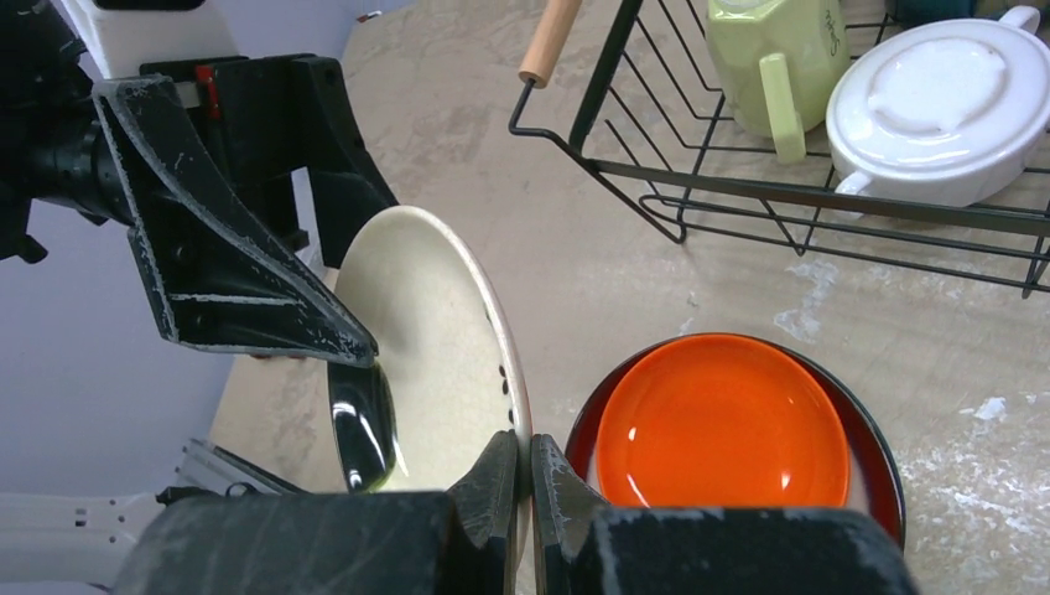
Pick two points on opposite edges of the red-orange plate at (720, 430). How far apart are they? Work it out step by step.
Actual size ≈ 14.5 cm
Edge pixels: (601, 420), (838, 420)
Size in the image = 838 − 601 = 237 px
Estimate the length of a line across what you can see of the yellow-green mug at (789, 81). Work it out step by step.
Actual size ≈ 7.1 cm
Edge pixels: (721, 81), (836, 81)
Size in the image = 836 − 721 = 115 px
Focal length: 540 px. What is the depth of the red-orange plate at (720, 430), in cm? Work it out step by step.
Distance = focal length × actual size ÷ size in the image = 540 × 14.5 ÷ 237 = 33.0 cm
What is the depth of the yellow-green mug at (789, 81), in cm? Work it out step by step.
Distance = focal length × actual size ÷ size in the image = 540 × 7.1 ÷ 115 = 33.3 cm
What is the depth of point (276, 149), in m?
0.24
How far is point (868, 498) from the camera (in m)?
0.29
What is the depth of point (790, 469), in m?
0.31
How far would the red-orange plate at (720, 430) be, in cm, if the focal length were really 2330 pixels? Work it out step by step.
Distance = focal length × actual size ÷ size in the image = 2330 × 14.5 ÷ 237 = 142.6 cm
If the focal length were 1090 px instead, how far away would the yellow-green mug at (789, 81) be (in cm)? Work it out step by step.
Distance = focal length × actual size ÷ size in the image = 1090 × 7.1 ÷ 115 = 67.3 cm
